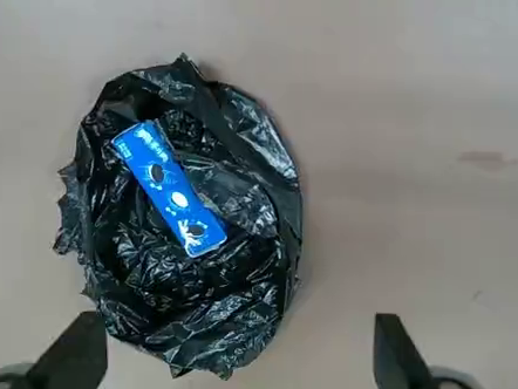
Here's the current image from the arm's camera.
[request] The blue packet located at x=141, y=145 closer than 56 cm to the fingertips?
[reply] Yes.
